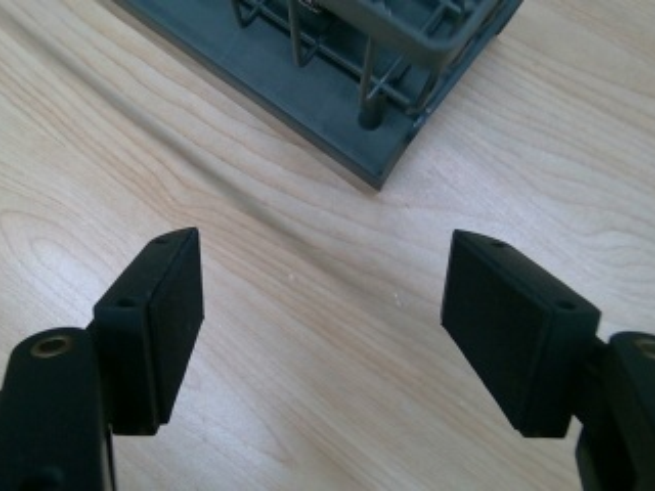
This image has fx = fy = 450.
**Question:** Find the distance between point (525, 166) and point (508, 111). Report lengths in mm.
**Answer:** 26

**Question:** Need depth of point (525, 166) from the camera. Report lengths in mm.
**Answer:** 203

**Question:** What is the depth value of point (525, 103) in mm?
**Answer:** 207

